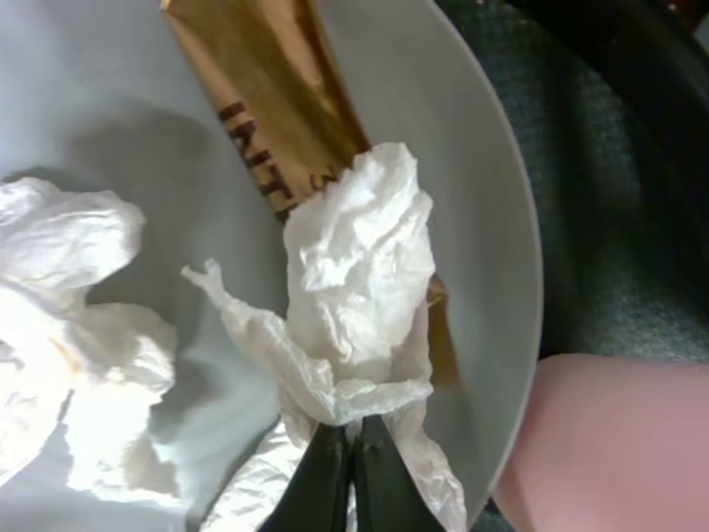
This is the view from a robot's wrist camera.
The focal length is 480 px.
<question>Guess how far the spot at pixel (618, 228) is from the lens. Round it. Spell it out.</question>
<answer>Seventeen centimetres.</answer>
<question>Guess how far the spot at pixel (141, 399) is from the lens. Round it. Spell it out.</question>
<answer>Eleven centimetres.</answer>
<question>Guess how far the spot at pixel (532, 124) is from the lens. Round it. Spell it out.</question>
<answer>Sixteen centimetres.</answer>
